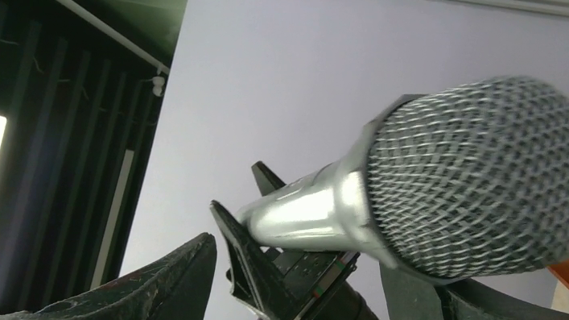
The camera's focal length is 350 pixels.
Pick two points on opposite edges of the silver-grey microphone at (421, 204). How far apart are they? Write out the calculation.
Physical size ≈ 4.0 cm
Endpoints: (400, 100), (437, 277)
Size in the image = √((437 − 400)² + (277 − 100)²) = 181 px
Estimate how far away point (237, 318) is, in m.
0.801
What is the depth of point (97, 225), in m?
2.337
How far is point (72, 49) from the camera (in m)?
1.867
